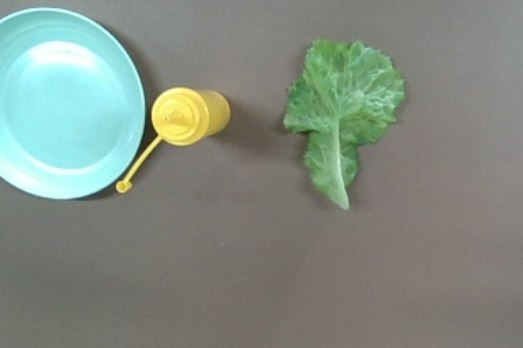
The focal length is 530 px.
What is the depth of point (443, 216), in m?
0.587
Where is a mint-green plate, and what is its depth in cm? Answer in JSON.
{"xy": [53, 107], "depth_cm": 57.6}
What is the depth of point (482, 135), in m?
0.568
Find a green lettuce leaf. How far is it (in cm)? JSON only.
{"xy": [348, 93], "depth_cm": 54.7}
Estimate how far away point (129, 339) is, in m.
0.633
